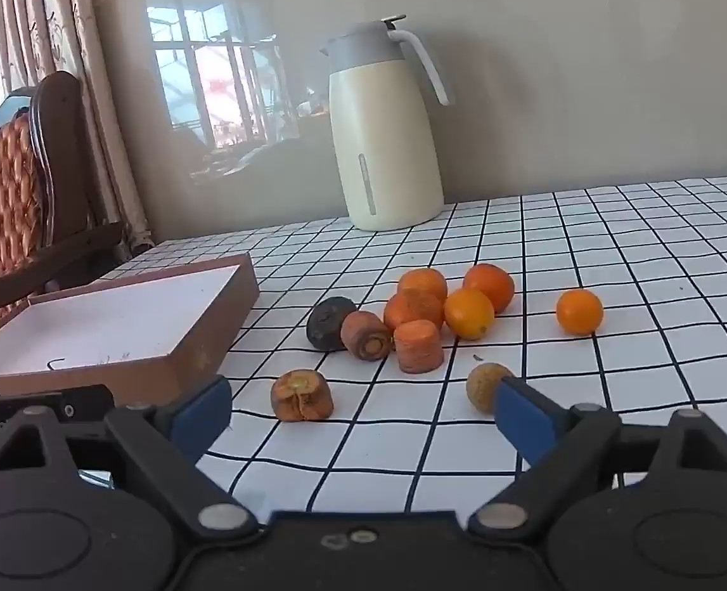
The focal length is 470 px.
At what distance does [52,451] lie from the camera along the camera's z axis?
6.5 centimetres

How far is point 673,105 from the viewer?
53.0 centimetres

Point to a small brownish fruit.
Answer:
(487,385)

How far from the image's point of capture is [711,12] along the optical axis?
448 millimetres

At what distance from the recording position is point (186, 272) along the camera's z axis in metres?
0.48

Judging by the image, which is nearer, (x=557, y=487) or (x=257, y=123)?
(x=557, y=487)

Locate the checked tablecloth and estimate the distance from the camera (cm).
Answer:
(693, 284), 30.4 cm

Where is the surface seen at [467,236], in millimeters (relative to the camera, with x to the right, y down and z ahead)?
(118, -67, 528)

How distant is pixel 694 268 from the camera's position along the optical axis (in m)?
0.32

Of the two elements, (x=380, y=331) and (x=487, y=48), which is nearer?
(x=380, y=331)

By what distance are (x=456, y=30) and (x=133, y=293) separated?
554 mm

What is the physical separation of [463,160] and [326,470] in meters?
0.55

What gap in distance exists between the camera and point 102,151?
0.82 meters

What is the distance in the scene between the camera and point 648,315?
0.29m

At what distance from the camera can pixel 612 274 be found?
35.6 cm

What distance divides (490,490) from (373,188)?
17.85 inches

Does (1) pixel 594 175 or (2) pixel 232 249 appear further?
(2) pixel 232 249

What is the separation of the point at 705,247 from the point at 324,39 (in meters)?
0.60

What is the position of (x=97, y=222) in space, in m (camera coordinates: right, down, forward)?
(-0.548, -0.143, 0.858)
